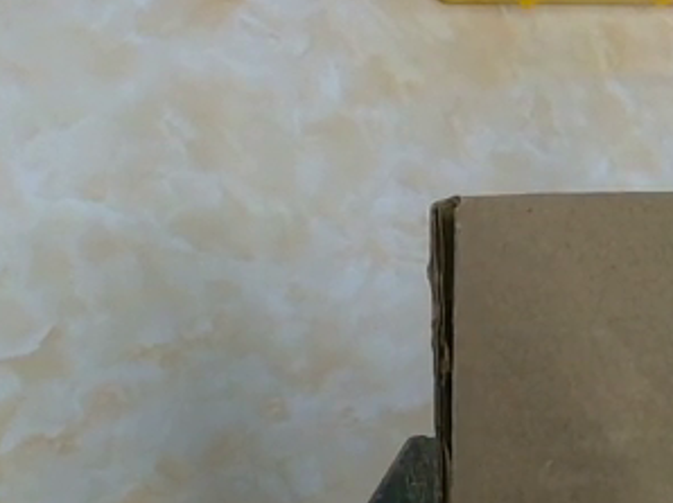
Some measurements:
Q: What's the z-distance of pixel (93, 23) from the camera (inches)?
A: 14.0 in
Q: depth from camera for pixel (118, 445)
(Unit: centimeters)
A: 29.5 cm
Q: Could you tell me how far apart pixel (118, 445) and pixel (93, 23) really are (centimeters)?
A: 16.2 cm
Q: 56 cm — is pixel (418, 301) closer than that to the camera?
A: yep
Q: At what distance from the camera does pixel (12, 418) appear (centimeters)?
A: 28.4 cm
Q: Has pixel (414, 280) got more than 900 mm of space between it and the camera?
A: nope
